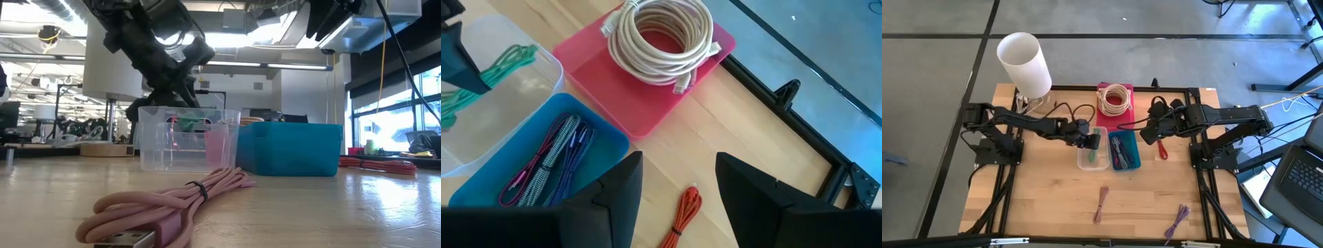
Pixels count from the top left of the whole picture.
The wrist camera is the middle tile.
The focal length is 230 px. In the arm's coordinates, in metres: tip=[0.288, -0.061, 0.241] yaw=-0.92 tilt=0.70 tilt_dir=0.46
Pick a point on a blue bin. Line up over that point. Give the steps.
Blue bin: pixel (601, 146)
Where the gripper would land: (640, 186)
Gap right in the image ≈ -0.065 m
Gap up in the image ≈ 0.060 m
Image right, in the arm's axes = (cos(yaw), sin(yaw)) = (cos(-0.92), sin(-0.92)) = (0.606, -0.796)
Image up, in the arm's axes = (-sin(yaw), cos(yaw)) = (0.796, 0.606)
Move = gap right × image right + gap up × image up = -0.065 × (0.606, -0.796) + 0.060 × (0.796, 0.606) = (0.008, 0.088) m
Target = tip + move = (0.288, -0.061) + (0.008, 0.088) = (0.296, 0.027) m
Distance to move = √(0.008² + 0.088²) = 0.088 m
Lined up before moving (within 0.02 m)? 0.088 ≥ 0.02, so no
